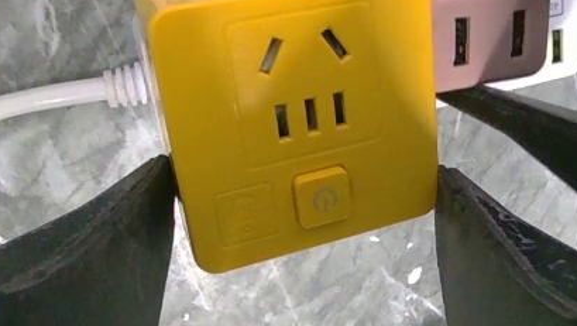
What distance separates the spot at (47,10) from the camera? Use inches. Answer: around 7 in
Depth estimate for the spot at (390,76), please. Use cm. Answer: around 13 cm
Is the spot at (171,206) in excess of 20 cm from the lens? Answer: no
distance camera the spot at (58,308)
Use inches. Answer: around 3 in
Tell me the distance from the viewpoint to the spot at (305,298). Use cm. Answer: around 25 cm
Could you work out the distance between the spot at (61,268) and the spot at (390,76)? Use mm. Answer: around 75 mm
